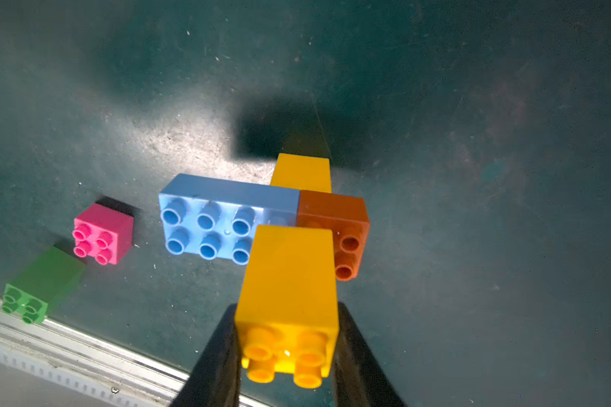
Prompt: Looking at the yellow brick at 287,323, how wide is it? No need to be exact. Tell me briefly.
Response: The yellow brick at 287,323 is roughly 3 cm across.

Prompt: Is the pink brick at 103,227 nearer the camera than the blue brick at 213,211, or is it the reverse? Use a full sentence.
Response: When the pink brick at 103,227 and the blue brick at 213,211 are compared by distance to the camera, the closer is the blue brick.

